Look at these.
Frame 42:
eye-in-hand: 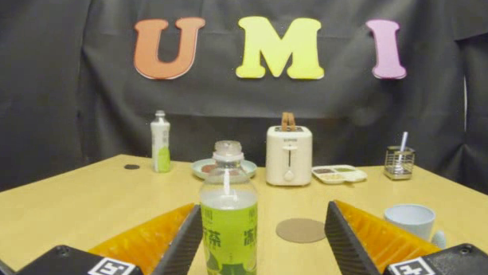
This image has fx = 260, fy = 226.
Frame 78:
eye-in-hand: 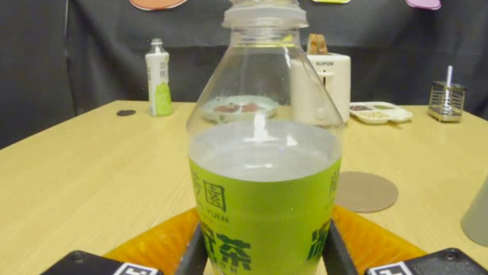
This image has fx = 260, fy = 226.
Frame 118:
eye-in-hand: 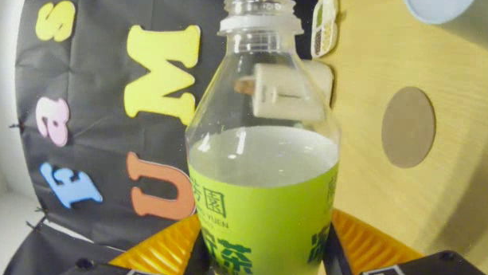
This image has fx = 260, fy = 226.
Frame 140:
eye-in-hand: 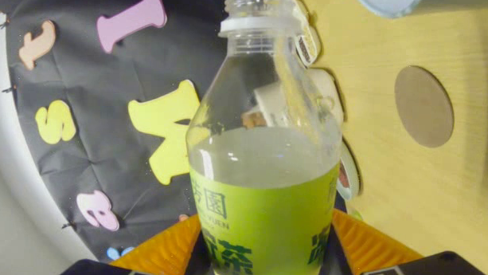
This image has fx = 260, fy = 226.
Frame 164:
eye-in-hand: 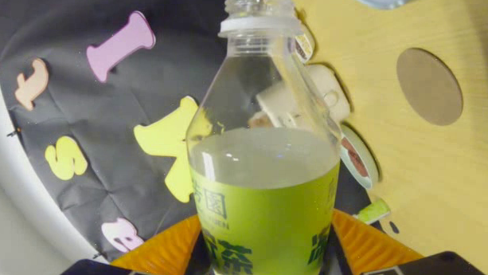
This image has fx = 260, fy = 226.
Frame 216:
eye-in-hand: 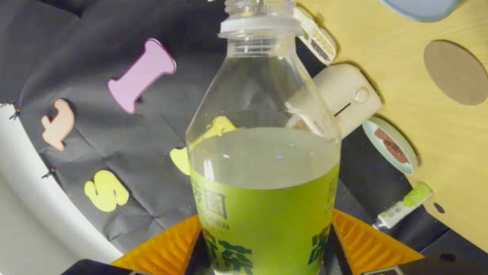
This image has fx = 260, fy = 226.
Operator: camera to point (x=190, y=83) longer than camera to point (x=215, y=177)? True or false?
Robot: True.
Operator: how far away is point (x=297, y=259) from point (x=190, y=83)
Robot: 76.1 cm.
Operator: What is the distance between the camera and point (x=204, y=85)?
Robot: 78.1 cm.
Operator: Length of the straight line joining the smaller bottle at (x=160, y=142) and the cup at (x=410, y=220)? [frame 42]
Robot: 68.0 cm.
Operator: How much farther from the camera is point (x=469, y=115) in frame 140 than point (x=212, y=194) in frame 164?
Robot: 9.7 cm.
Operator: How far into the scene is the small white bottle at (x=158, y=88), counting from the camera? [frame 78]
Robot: 58.8 cm.
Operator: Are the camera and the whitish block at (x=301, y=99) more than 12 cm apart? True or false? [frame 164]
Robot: False.
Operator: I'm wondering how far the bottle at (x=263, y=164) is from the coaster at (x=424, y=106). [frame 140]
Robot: 29.6 cm.
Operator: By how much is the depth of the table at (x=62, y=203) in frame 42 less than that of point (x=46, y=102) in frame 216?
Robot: 43.8 cm.
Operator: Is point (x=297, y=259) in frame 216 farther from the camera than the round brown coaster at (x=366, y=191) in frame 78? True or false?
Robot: False.
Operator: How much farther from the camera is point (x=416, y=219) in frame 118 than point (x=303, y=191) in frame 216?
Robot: 14.9 cm.
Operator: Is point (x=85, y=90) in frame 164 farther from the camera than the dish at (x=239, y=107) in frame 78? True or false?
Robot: True.
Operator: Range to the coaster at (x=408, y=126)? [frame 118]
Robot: 27.9 cm.
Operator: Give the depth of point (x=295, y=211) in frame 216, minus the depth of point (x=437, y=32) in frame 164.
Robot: -10.1 cm.
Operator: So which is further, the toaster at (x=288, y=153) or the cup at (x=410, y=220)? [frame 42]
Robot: The toaster.
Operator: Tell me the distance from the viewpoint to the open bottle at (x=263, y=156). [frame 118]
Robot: 8.1 cm.
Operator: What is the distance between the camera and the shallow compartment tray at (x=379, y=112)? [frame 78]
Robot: 56.5 cm.
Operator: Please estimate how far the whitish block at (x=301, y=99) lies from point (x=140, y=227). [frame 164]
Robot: 112.6 cm.
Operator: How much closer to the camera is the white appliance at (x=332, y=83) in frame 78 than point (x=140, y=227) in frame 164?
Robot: 50.5 cm.
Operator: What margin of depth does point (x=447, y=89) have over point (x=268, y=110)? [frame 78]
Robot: 39.9 cm.
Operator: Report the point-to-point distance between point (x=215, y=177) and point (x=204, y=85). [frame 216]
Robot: 73.3 cm.
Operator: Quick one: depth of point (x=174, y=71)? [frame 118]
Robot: 77.8 cm.
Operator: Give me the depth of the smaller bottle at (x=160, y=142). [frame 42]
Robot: 74.9 cm.
